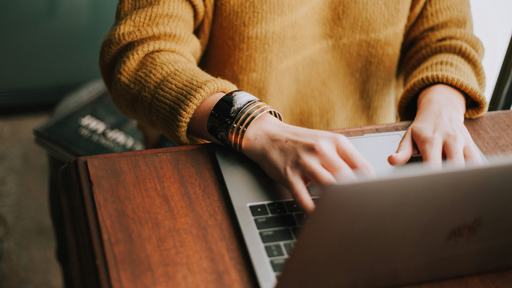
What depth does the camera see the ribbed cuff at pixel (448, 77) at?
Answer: 0.607 metres.
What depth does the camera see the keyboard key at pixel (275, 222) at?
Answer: 0.426 metres.
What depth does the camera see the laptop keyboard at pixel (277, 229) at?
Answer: 0.421 metres.
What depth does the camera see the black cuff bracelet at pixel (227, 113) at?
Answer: 0.508 metres.
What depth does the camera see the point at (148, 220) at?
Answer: 0.417 metres.
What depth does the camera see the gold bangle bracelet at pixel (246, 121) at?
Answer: 0.501 metres.
